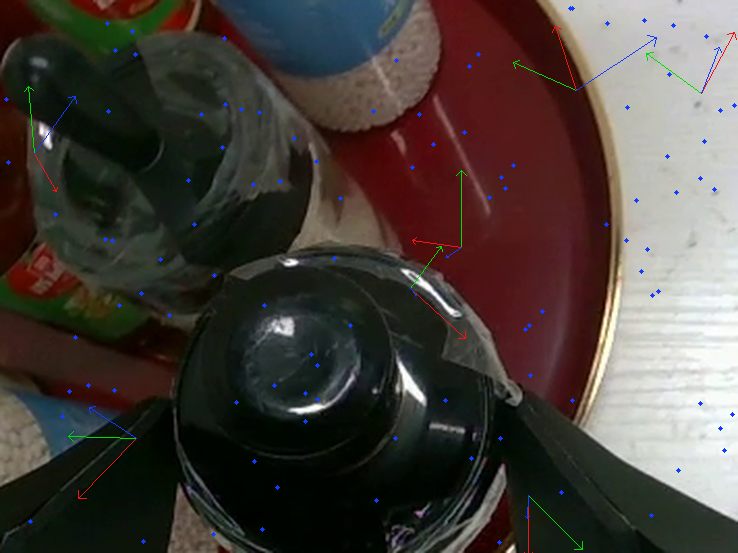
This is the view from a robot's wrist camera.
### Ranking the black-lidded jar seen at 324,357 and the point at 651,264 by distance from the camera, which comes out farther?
the point at 651,264

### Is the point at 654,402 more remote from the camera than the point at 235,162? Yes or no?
yes

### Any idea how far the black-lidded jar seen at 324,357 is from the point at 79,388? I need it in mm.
221 millimetres

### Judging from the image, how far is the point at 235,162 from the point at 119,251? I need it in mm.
32 millimetres

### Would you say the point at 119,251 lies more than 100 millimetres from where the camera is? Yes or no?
yes

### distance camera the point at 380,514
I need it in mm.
117 millimetres

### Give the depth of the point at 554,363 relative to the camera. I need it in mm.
247 millimetres

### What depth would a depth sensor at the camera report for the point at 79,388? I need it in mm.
300 millimetres

